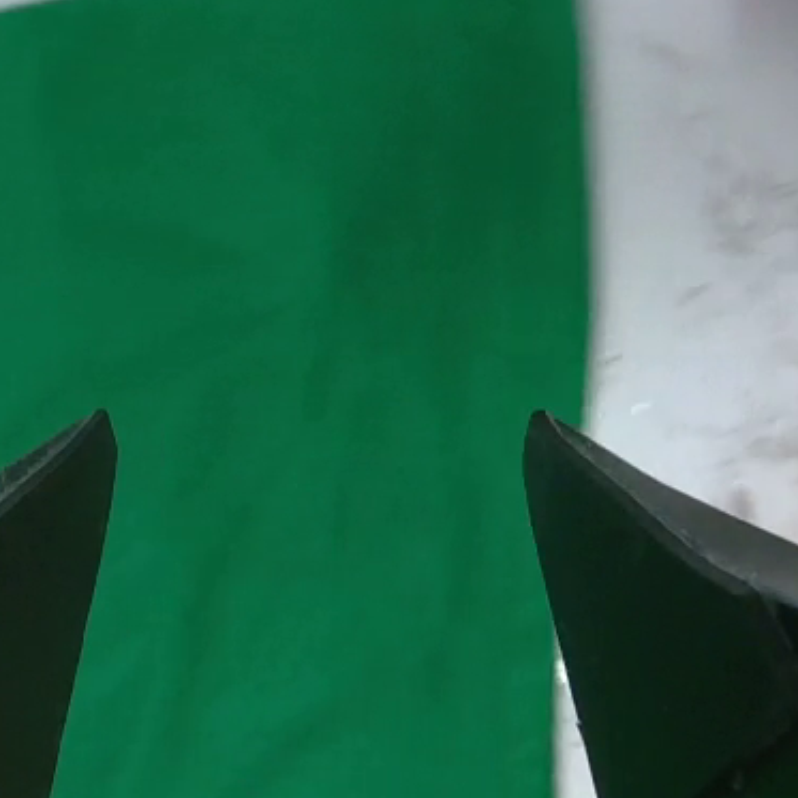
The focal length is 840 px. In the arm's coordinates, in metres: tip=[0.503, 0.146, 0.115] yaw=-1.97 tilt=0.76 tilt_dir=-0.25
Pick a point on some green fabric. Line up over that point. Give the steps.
Green fabric: pixel (268, 219)
Going straight down, the gripper lands at: (366, 357)
Offset right in the picture ≈ -0.027 m
Offset up in the picture ≈ 0.039 m
Picture right, in the arm's axes = (cos(yaw), sin(yaw)) = (cos(-1.97), sin(-1.97)) = (-0.389, -0.921)
Picture up, in the arm's axes = (-sin(yaw), cos(yaw)) = (0.921, -0.389)
Move = offset right × picture right + offset up × picture up = -0.027 × (-0.389, -0.921) + 0.039 × (0.921, -0.389) = (0.046, 0.010) m
New position = tip + move = (0.503, 0.146) + (0.046, 0.010) = (0.549, 0.156) m
Length of the move = √(0.046² + 0.010²) = 0.047 m
Lined up before the move (within 0.02 m)? 0.047 ≥ 0.02, so no
